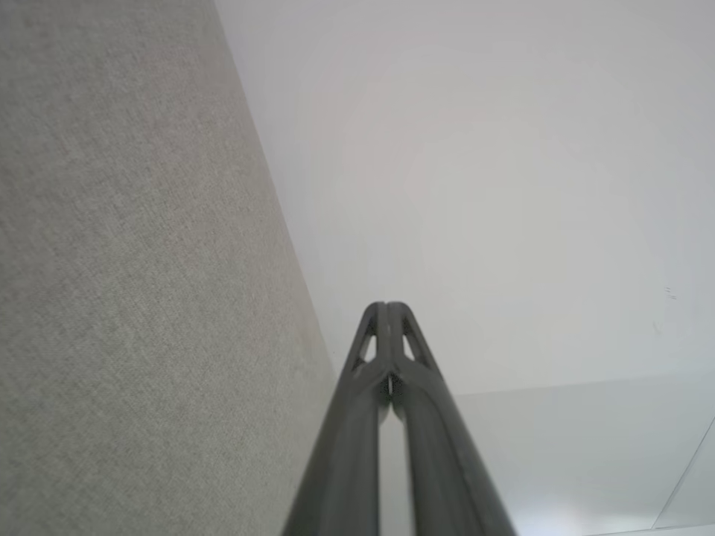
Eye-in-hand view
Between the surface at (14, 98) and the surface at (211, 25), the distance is 22cm.
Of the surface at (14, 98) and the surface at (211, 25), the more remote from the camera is the surface at (211, 25).
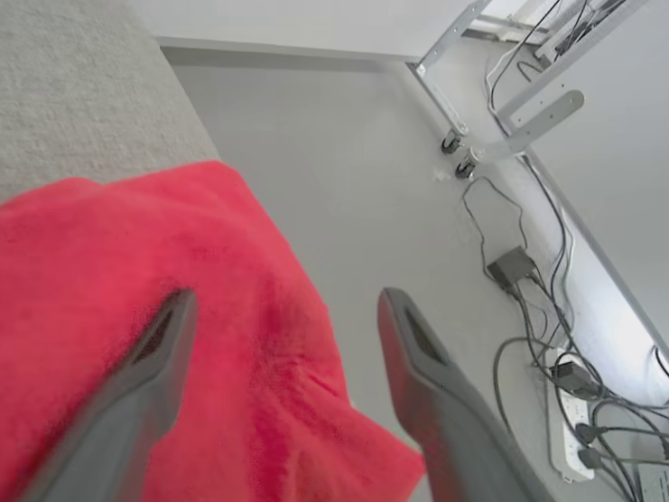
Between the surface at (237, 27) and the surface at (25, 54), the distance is 51cm.
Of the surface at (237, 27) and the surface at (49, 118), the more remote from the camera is the surface at (237, 27).
